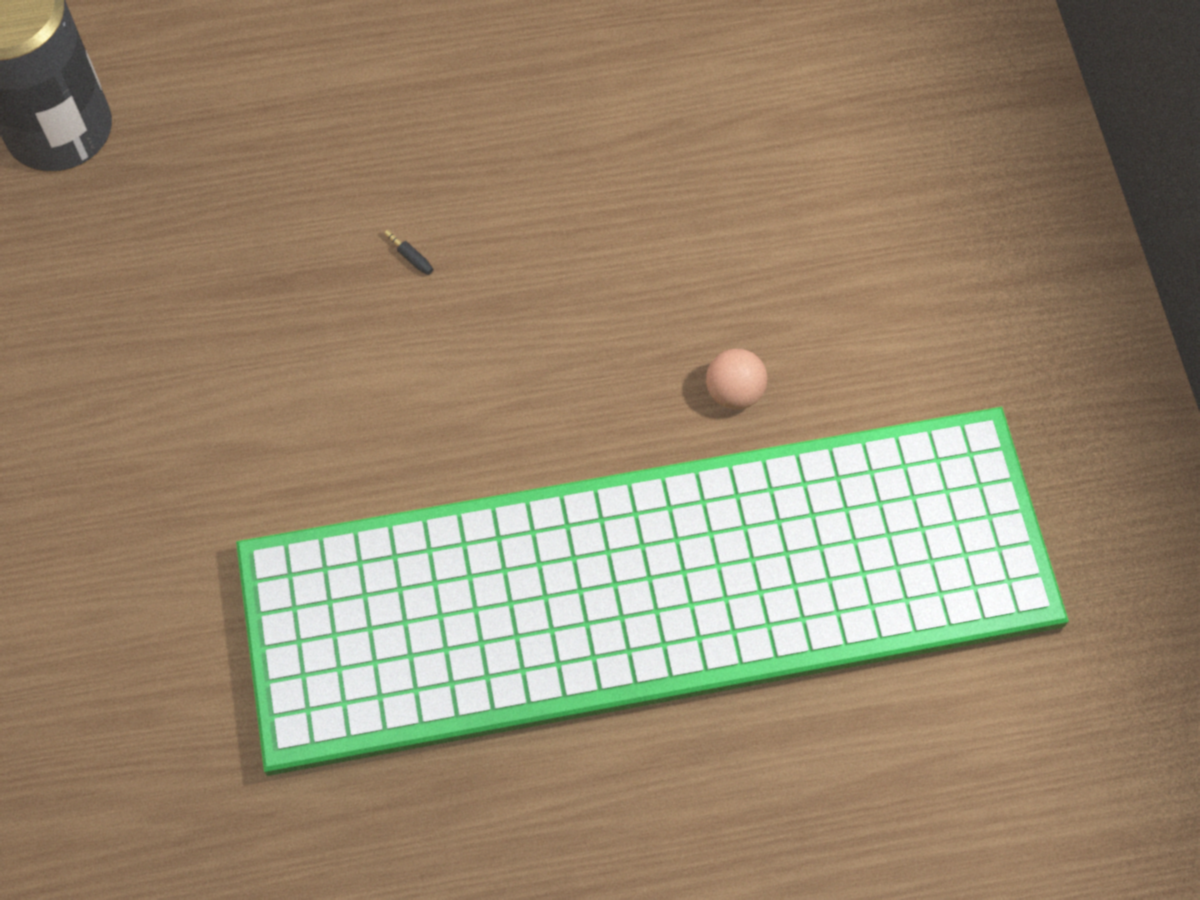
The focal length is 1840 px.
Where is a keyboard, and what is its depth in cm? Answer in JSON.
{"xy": [641, 589], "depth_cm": 98.7}
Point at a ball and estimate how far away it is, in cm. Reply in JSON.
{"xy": [736, 379], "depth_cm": 102.1}
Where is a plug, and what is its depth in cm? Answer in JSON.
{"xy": [411, 254], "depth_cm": 108.0}
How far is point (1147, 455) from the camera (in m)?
1.040
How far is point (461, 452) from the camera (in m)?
1.038
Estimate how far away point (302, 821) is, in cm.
95.3
